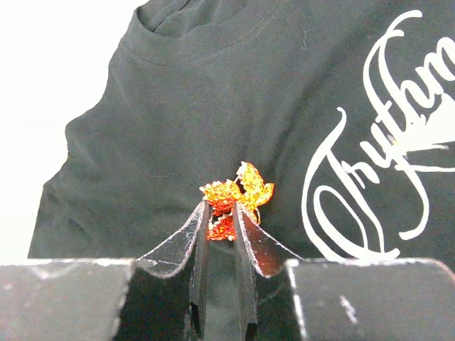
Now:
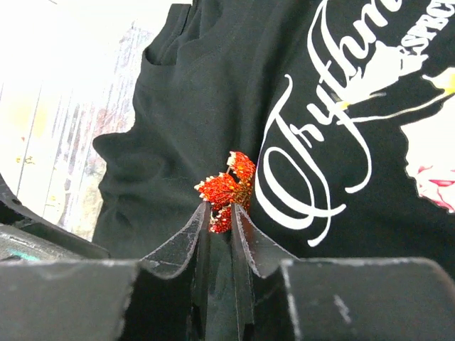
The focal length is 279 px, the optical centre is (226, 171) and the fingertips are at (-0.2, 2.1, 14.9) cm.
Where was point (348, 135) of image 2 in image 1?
[406, 181]
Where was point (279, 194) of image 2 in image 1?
[331, 235]
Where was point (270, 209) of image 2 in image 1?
[322, 248]
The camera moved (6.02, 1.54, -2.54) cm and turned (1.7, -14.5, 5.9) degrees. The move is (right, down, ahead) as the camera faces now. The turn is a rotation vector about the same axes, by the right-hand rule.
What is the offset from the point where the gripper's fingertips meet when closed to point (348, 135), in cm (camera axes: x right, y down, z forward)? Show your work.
Same point in image 1: (406, 181)
Lens distortion: small
Corrected for the turn = (406, 181) rotated by (-1.7, 14.5, -5.9) degrees = (529, 165)
Shift in x = 529 − 348 = 181 px
Pixels from centre = 529 − 226 = 303 px
Depth = (focal length × move right − pixels from centre × move ahead) / shift = (279 × 6.02 − 303 × (-2.54)) / 181 = (1679.58 − (-769.62)) / 181 = 2449.2 / 181 = 13.5 cm
Right of the camera = (x − centre x) × depth / focal length = (348 − 226) × 13.5 / 279 = 5.9 cm
Down from the camera = (y − centre y) × depth / focal length = (135 − 171) × 13.5 / 279 = -1.7 cm
From the fingertips = (right, down, depth) − fingertips = (5.9, -1.7, 13.5) − (-0.2, 2.1, 14.9) = (6.1, -3.8, -1.4) cm
Is that point where the fingertips would close? no
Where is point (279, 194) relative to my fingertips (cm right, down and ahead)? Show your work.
Same point in image 1: (331, 235)
Lens distortion: small
Corrected for the turn = (331, 235) rotated by (-1.7, 14.5, -5.9) degrees = (431, 237)
Shift in x = 431 − 279 = 152 px
Pixels from centre = 431 − 226 = 205 px
Depth = (focal length × move right − pixels from centre × move ahead) / shift = (279 × 6.02 − 205 × (-2.54)) / 152 = (1679.58 − (-520.7)) / 152 = 2200.28 / 152 = 14.5 cm
Right of the camera = (x − centre x) × depth / focal length = (279 − 226) × 14.5 / 279 = 2.8 cm
Down from the camera = (y − centre y) × depth / focal length = (194 − 171) × 14.5 / 279 = 1.2 cm
From the fingertips = (right, down, depth) − fingertips = (2.8, 1.2, 14.5) − (-0.2, 2.1, 14.9) = (3.0, -0.9, -0.4) cm
Is that point where the fingertips would close? maybe
